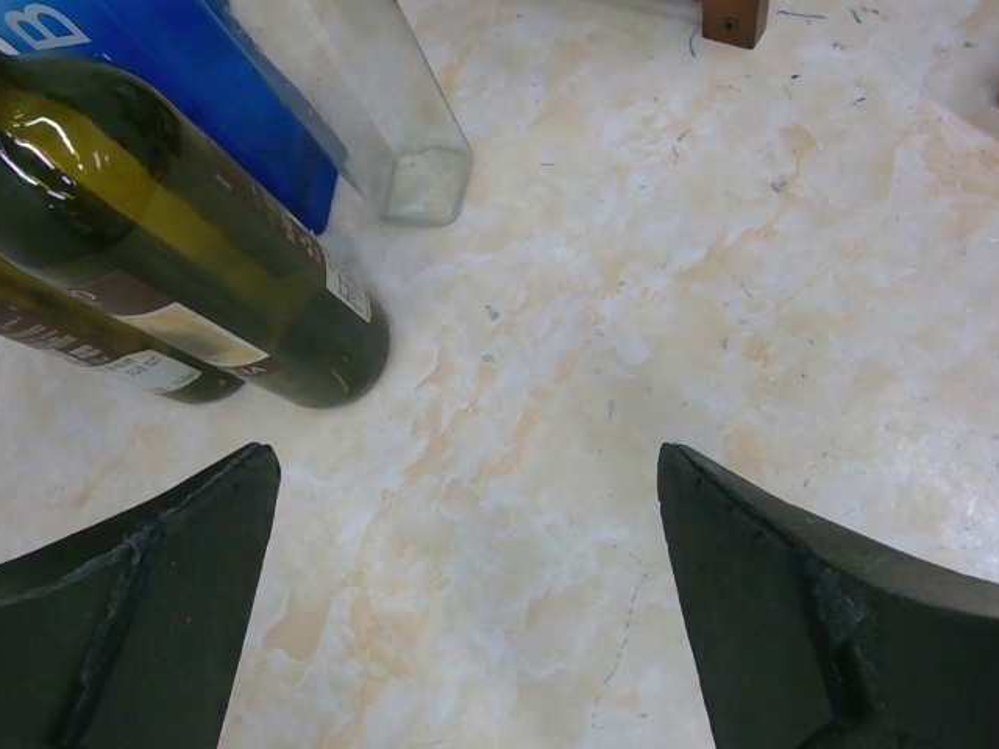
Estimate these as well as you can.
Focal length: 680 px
Question: Along the tool's pointing axis, how far past the tip is the bottle near (106, 198)?
Answer: Roughly 0.087 m

Question: The bottle near (106, 198) - right of the hand or not?
Answer: No

